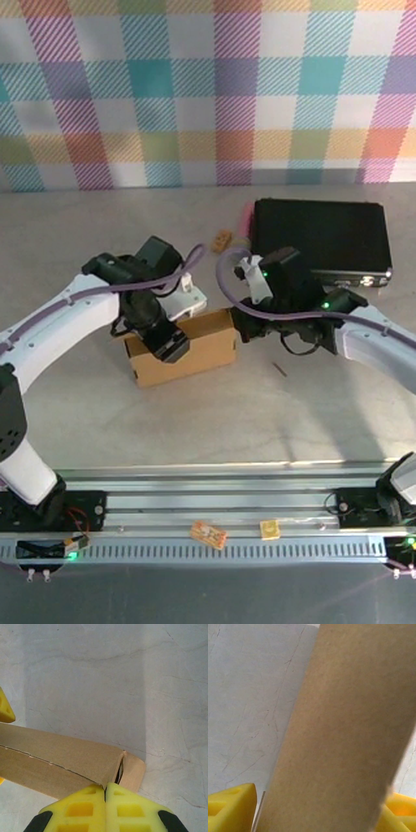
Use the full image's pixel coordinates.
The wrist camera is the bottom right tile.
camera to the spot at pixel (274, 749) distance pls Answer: Approx. 8.0 inches
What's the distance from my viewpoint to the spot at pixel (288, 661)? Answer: Approx. 7.3 inches
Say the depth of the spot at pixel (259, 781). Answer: Approx. 8.3 inches
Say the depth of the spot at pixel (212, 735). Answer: Approx. 7.6 inches
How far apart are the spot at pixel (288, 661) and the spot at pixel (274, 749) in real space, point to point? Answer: Approx. 4.0 inches
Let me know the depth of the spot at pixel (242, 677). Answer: Approx. 7.3 inches
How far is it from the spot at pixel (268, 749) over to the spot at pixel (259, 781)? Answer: Approx. 1.7 inches
